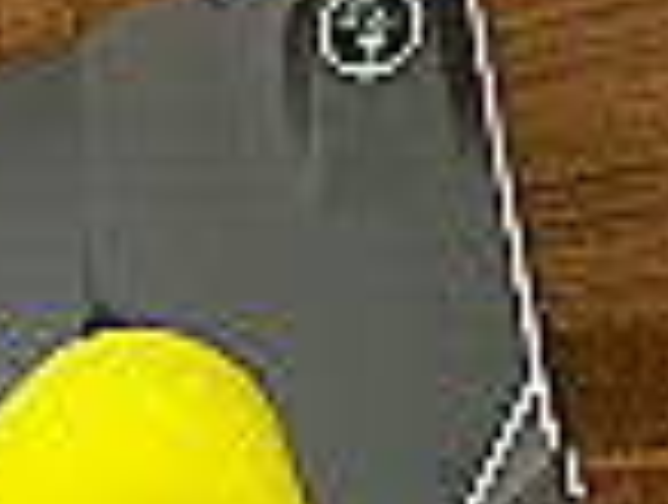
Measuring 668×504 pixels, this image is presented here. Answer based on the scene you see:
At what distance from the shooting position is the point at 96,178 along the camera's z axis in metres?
0.466

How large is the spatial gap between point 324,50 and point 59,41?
16.91 inches

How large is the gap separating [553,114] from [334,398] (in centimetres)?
36.8

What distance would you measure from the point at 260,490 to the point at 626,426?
1.910 ft

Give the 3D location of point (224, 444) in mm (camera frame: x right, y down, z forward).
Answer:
(-18, 32, 137)

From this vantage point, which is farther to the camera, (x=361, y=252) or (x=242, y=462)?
(x=361, y=252)

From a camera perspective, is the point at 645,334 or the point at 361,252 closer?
the point at 361,252

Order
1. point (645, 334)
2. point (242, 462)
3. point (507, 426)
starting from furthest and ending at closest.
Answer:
point (645, 334)
point (507, 426)
point (242, 462)

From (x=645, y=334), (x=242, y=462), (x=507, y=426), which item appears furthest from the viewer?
(x=645, y=334)

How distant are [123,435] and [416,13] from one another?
35.9 centimetres

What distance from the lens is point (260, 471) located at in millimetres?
135

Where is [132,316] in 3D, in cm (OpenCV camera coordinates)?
(-11.1, 3.5, 44.6)

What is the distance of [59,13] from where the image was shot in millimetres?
784

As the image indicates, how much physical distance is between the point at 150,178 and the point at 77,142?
8.1cm

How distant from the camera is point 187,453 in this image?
127 millimetres

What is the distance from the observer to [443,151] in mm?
432

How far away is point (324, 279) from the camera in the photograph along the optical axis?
1.415 feet

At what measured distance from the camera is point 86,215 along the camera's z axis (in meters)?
0.464

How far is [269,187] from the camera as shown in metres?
0.444

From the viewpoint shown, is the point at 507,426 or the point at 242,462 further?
the point at 507,426

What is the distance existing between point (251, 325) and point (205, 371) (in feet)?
0.866

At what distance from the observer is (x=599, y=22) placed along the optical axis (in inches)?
27.40

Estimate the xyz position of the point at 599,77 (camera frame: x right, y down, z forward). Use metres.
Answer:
(0.198, -0.133, 0.690)
